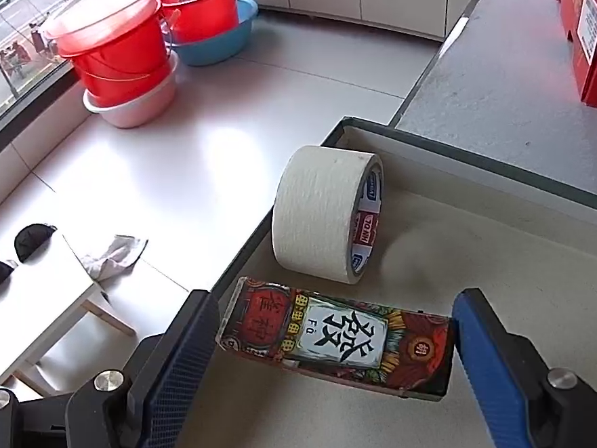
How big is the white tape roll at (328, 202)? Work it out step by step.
Actual span ≈ 4.8 cm
Edge pixels: (315, 275), (337, 149)
Apparent span = √((337 − 315)² + (275 − 149)²) = 128 px
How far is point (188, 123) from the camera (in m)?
1.12
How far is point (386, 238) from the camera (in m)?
0.19
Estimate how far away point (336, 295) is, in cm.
17.0
